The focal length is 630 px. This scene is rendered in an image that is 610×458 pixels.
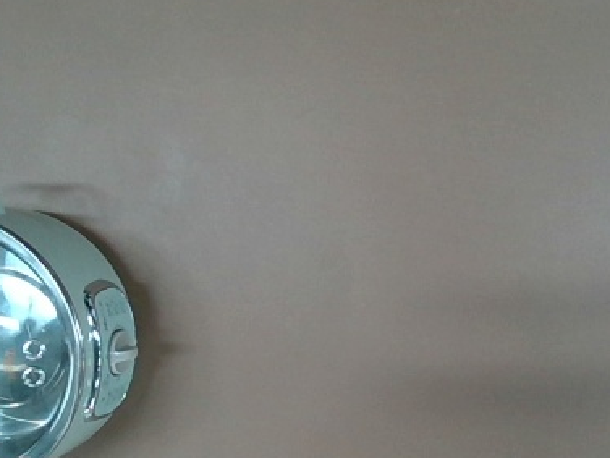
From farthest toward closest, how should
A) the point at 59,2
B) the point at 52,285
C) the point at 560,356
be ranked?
the point at 59,2
the point at 560,356
the point at 52,285

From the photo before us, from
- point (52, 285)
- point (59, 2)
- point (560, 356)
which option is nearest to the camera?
point (52, 285)

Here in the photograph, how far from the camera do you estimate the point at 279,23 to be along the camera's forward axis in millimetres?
634

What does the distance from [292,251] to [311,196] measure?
5.8cm

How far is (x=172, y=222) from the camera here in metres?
0.64

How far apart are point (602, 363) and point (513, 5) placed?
1.188 ft

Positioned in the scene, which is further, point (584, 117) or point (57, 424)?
point (584, 117)

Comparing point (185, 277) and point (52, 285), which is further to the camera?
point (185, 277)

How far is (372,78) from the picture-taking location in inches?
24.64

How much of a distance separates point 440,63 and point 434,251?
0.18 m

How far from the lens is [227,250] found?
0.63 metres

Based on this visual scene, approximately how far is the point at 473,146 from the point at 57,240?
39.6 centimetres

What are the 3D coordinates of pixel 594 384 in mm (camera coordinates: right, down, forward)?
(292, 156, 600)

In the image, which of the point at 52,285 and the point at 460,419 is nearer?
the point at 52,285

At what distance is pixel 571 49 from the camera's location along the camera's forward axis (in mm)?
612

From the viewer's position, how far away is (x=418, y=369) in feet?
2.02

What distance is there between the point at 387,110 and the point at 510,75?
0.12 m

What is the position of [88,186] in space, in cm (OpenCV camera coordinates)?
(-21.5, -4.0, 64.5)

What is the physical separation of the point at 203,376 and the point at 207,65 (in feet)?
1.01

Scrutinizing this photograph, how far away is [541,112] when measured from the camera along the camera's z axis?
612mm

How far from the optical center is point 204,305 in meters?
0.63

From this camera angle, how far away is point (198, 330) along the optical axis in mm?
633

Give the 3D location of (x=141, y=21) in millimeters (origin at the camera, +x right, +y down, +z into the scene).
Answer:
(-158, -200, 645)
